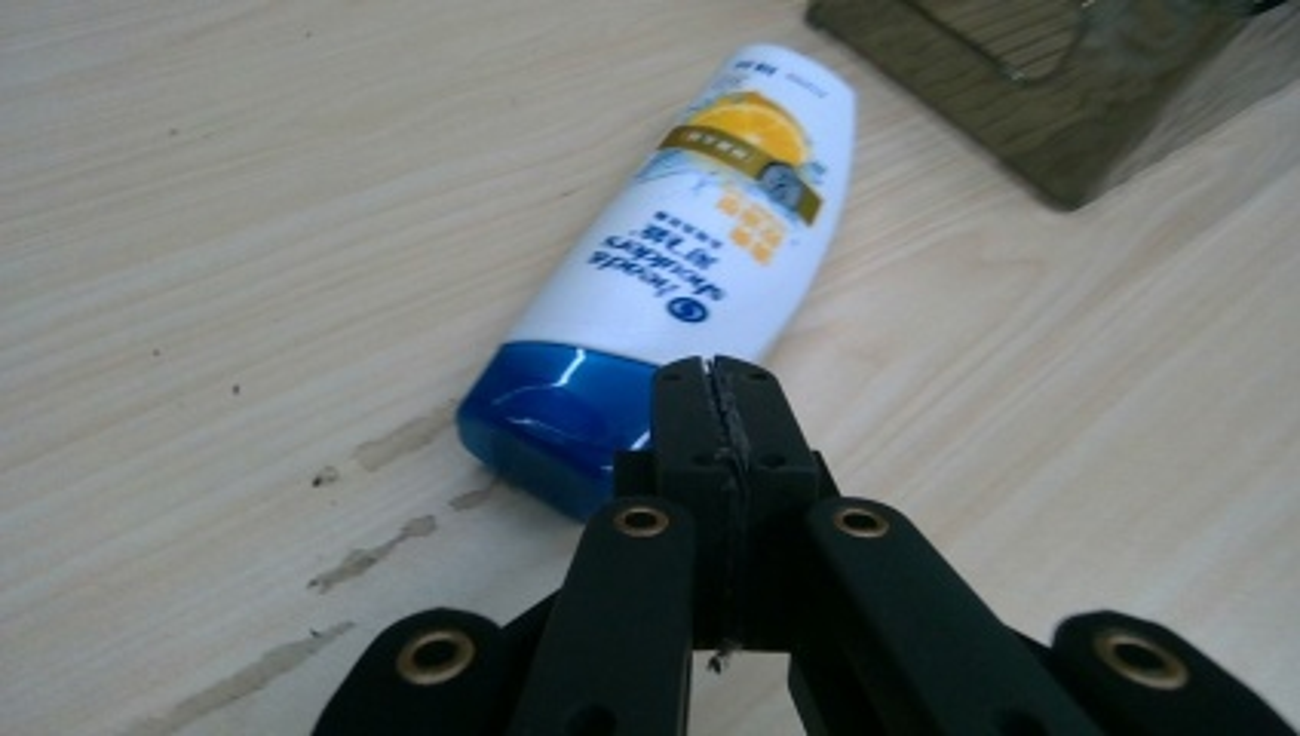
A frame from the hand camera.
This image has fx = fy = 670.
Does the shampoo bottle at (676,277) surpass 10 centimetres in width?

Nope.

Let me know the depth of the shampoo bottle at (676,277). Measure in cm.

Roughly 16.0 centimetres.

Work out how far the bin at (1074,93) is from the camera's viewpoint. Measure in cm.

Roughly 22.1 centimetres.

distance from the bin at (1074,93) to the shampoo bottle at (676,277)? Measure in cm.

Roughly 16.5 centimetres.

